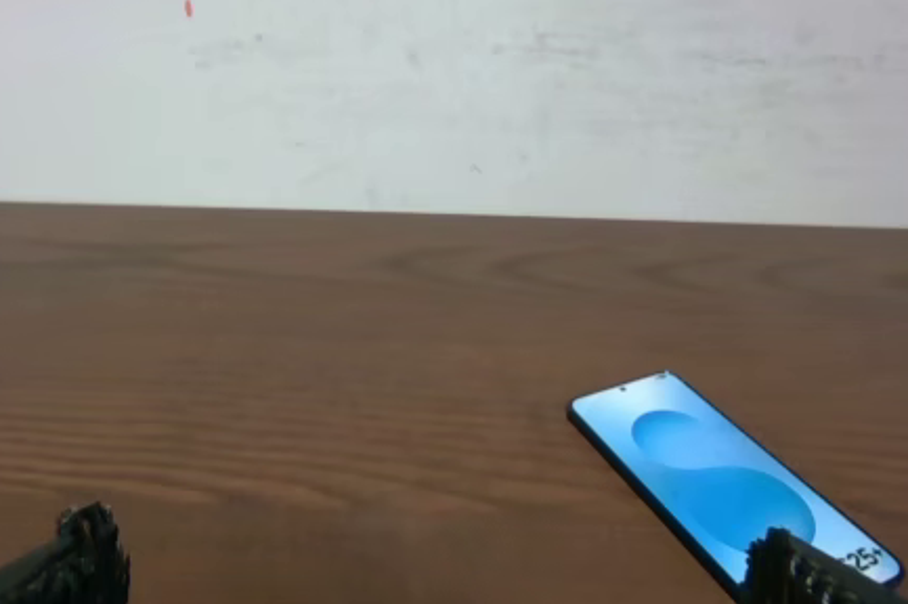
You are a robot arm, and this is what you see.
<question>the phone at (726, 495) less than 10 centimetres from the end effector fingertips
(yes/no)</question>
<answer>no</answer>
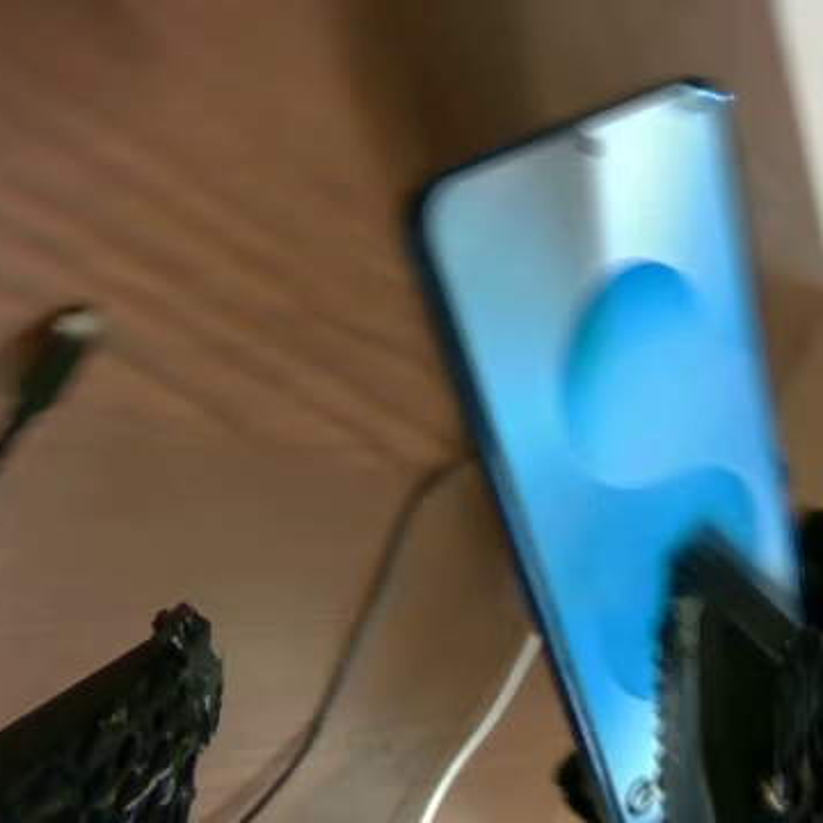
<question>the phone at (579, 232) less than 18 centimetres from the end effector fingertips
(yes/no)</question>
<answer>yes</answer>
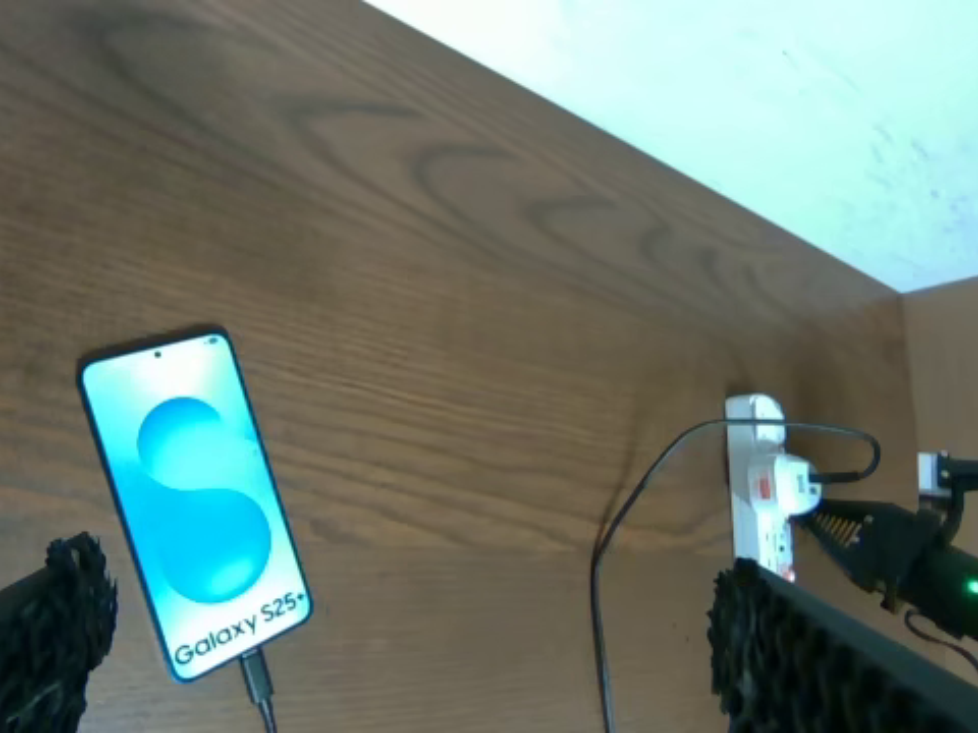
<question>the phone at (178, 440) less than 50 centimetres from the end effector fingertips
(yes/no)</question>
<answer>yes</answer>
